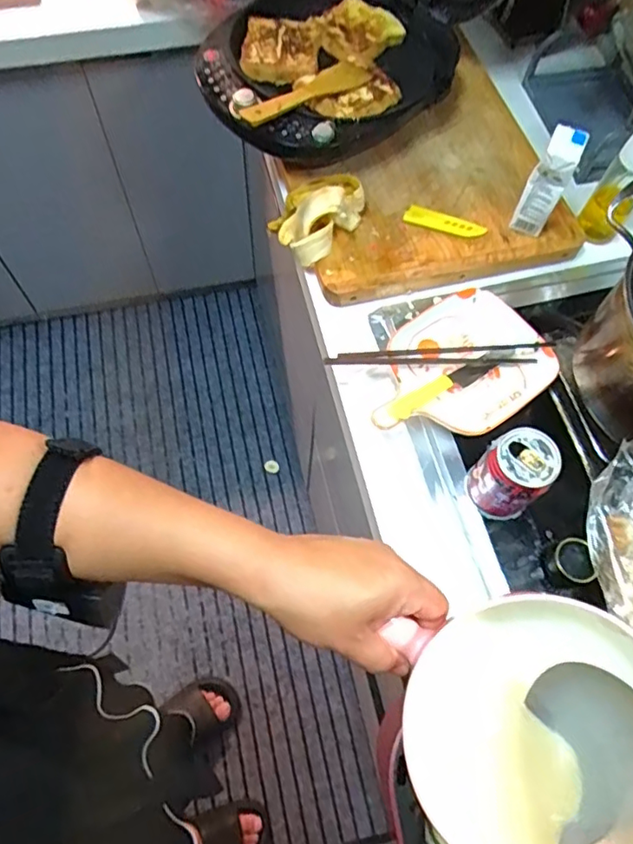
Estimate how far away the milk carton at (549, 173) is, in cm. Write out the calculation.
Endpoints: (577, 128), (520, 234)
Actual span ≈ 14.5 cm
Span in pixels = √((577 − 520)² + (234 − 128)²) = 120 px
Focal length ≈ 570 px
Distance = focal length × actual span ÷ span in pixels = 570 × 14.5 ÷ 120 = 68.9 cm
